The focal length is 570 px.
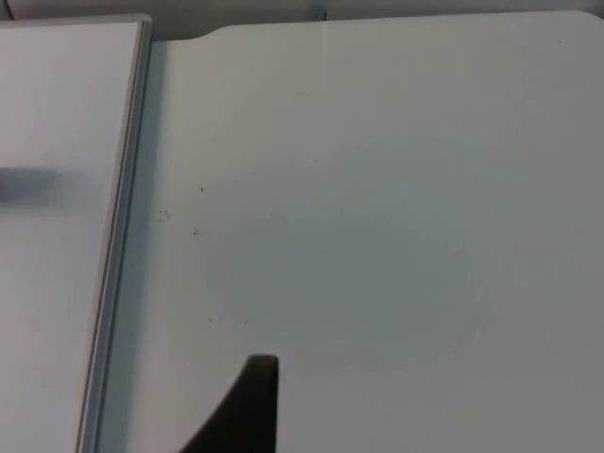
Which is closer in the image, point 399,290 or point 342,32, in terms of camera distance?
point 399,290

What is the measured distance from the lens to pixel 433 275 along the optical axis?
1.553 feet

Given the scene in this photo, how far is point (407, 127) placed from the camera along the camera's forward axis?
0.591 meters

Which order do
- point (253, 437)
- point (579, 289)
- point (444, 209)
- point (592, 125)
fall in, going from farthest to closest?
point (592, 125), point (444, 209), point (579, 289), point (253, 437)

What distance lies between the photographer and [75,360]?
42.2cm

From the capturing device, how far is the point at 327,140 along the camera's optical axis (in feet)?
1.909

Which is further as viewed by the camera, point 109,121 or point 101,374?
point 109,121

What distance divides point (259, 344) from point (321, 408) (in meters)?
0.068

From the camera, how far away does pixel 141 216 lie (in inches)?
20.49

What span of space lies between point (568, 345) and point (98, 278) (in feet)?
1.206

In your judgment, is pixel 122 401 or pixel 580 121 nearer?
pixel 122 401

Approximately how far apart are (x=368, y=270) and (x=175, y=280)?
6.31 inches

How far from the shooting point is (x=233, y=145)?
1.904 feet

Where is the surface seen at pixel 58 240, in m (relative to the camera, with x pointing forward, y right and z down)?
(0.495, -0.207, -0.002)

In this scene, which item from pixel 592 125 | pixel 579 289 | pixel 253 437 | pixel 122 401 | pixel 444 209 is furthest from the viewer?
pixel 592 125

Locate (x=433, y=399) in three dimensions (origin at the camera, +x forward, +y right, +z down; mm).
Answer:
(407, 93, 110)

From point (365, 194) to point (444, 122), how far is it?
13.4 cm

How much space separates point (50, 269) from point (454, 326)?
12.88 inches

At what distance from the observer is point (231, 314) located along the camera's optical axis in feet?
1.484

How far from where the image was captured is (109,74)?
0.649 meters

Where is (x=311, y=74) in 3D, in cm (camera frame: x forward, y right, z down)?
(65.3, 1.2, -19.2)

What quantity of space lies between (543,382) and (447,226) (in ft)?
0.501

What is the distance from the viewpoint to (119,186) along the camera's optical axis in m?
0.536
